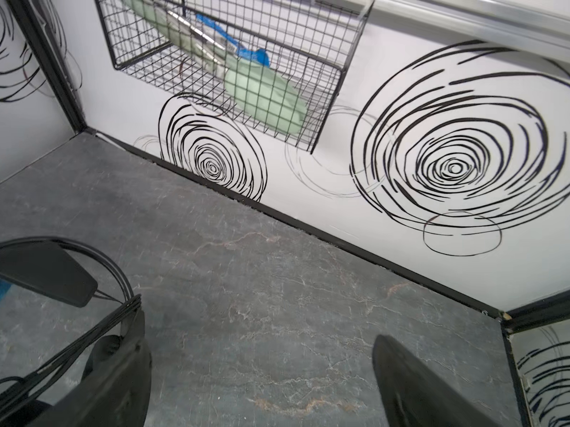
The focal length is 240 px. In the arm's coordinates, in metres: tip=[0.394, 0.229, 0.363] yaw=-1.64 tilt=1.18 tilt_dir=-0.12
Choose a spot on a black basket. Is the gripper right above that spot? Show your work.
Black basket: at (307, 34)
Where the gripper would land: (229, 409)
Offset right in the image ~ 0.066 m
Offset up in the image ~ 0.363 m
Image right, in the arm's axes = (cos(yaw), sin(yaw)) = (cos(-1.64), sin(-1.64)) = (-0.069, -0.998)
Image up, in the arm's axes = (-sin(yaw), cos(yaw)) = (0.998, -0.069)
Move = offset right * image right + offset up * image up = 0.066 * (-0.069, -0.998) + 0.363 * (0.998, -0.069) = (0.358, -0.091) m
Goal = tip + move = (0.394, 0.229) + (0.358, -0.091) = (0.752, 0.138) m
Length of the move = sqrt(0.358**2 + (-0.091)**2) = 0.369 m
Lined up (within 0.02 m)? 0.369 >= 0.02, so no
